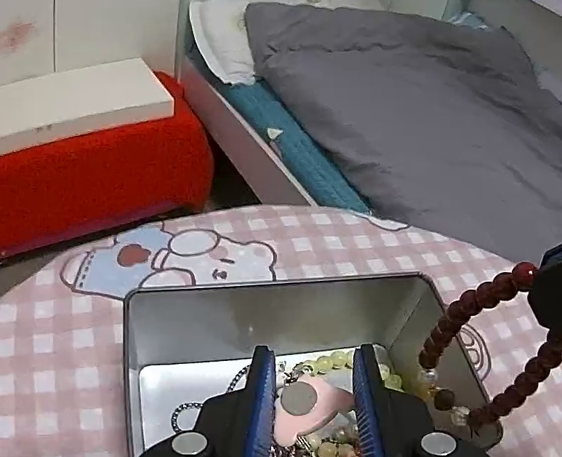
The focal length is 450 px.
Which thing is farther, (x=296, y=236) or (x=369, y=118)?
(x=369, y=118)

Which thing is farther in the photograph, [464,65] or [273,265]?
[464,65]

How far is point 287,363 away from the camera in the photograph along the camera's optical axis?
0.772ft

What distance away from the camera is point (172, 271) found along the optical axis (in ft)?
0.876

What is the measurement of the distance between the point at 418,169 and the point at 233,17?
27.25 inches

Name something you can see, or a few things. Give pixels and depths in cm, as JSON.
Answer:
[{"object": "open metal tin", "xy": [268, 319], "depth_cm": 21.0}, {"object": "grey cover", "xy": [457, 126], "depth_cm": 94.6}, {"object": "pink heart-shaped charm", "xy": [308, 407], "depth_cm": 11.7}, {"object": "red bench", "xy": [57, 175], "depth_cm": 94.7}, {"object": "pink checked cloth", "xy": [35, 379], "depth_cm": 20.2}]

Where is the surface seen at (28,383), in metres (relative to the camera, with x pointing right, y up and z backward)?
(-0.134, -0.079, -0.199)

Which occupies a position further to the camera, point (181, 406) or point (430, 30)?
point (430, 30)

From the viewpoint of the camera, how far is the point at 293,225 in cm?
31.5

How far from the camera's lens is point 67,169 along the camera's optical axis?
956 millimetres

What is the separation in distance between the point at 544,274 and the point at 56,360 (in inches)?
8.94

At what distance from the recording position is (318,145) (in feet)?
2.992

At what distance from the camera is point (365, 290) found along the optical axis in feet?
0.688

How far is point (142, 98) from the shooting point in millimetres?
1038

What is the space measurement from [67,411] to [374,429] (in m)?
0.175

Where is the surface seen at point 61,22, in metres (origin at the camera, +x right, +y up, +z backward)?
(-0.604, 0.558, -1.029)

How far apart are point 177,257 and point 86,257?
0.195ft

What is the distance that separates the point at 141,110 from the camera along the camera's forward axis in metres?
1.024
